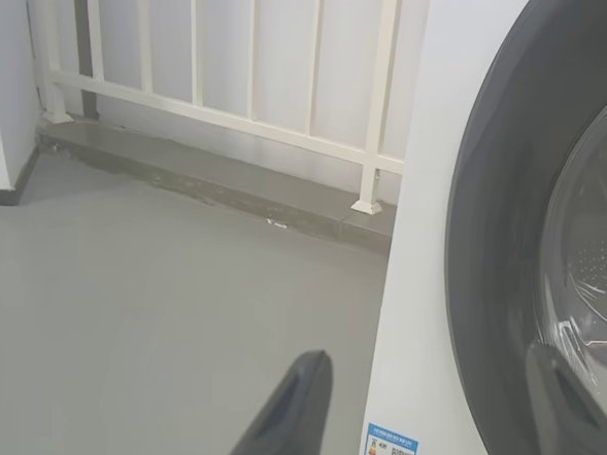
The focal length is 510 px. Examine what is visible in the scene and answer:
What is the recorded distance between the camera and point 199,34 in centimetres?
151.6

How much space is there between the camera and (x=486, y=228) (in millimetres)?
428

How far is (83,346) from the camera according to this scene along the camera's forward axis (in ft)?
3.149

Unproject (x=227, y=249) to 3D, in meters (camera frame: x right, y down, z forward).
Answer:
(-0.181, 0.060, 1.353)

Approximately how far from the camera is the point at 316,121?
1435mm

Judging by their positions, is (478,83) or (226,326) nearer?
(478,83)

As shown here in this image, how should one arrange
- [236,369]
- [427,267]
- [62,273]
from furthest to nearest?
[62,273] → [236,369] → [427,267]

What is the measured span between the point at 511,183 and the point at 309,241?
105.2cm

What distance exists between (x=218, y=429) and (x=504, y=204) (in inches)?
22.09

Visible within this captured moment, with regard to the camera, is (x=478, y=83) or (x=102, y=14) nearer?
(x=478, y=83)

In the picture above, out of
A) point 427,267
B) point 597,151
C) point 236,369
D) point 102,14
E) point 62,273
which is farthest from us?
point 102,14

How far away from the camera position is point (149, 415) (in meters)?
0.799

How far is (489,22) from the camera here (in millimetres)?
414

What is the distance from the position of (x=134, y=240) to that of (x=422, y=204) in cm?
102.1

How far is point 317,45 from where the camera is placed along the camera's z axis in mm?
1346

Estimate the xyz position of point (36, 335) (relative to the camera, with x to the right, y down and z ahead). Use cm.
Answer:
(-45.1, 19.2, 98.6)

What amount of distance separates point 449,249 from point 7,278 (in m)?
1.015

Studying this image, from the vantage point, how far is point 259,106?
1505 mm

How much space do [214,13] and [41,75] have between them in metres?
0.616

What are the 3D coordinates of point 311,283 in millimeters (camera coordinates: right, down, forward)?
(21, 133, 1217)

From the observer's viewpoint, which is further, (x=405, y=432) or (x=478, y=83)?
(x=405, y=432)

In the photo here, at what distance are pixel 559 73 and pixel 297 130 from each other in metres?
1.126

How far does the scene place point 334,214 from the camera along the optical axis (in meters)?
1.394
